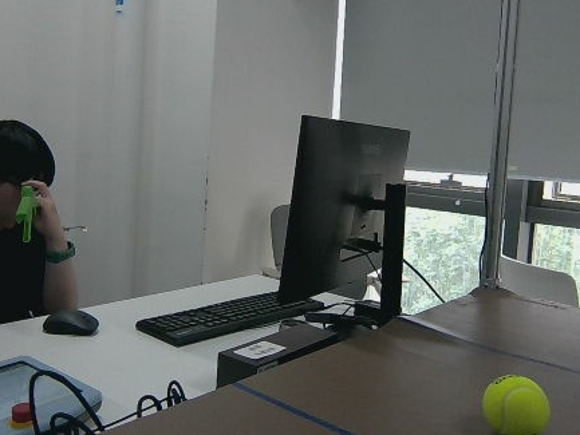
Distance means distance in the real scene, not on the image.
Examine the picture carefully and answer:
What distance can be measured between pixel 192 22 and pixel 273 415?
6.256 ft

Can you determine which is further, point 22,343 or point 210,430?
point 22,343

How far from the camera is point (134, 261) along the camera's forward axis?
2566 mm

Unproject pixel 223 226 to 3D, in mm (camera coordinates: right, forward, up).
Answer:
(-266, 2480, -37)

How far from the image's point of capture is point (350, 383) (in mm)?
866

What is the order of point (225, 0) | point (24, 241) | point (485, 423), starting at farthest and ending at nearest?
point (225, 0) → point (24, 241) → point (485, 423)

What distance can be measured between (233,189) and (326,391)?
68.30 inches

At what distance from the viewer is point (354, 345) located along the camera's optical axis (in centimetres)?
102.0

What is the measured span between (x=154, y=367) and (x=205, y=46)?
149.6cm

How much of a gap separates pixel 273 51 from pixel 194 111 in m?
0.485

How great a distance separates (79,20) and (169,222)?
92.6cm

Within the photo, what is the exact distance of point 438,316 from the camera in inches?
48.52

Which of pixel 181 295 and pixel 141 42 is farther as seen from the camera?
pixel 141 42

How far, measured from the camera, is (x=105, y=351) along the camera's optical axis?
1206 millimetres

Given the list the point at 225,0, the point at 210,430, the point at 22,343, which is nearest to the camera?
the point at 210,430

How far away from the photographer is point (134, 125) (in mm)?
2492

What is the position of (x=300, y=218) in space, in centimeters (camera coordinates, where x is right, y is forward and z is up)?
(1.8, 103.5, -0.2)

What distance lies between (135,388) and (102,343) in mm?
240

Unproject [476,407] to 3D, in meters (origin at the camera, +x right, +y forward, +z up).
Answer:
(0.240, 0.814, -0.245)

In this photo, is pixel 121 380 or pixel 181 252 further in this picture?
pixel 181 252

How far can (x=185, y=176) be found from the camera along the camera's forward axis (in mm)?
2397

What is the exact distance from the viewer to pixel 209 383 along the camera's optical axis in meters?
1.089

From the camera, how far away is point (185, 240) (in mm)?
2409
